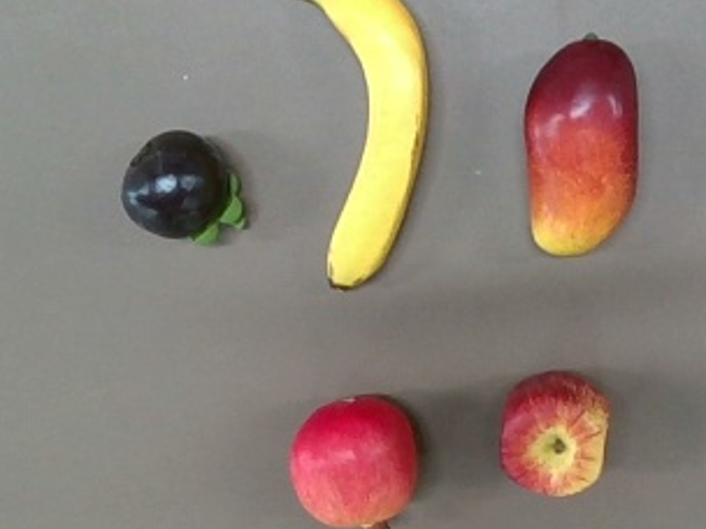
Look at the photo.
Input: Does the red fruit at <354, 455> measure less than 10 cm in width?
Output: yes
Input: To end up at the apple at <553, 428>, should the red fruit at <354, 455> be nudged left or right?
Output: right
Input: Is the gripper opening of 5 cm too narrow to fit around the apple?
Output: yes
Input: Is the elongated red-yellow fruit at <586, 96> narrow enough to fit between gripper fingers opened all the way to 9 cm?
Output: yes
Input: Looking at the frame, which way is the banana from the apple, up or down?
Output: up
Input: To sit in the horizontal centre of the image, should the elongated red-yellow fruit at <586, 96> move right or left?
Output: left
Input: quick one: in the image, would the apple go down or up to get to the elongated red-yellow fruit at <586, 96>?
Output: up
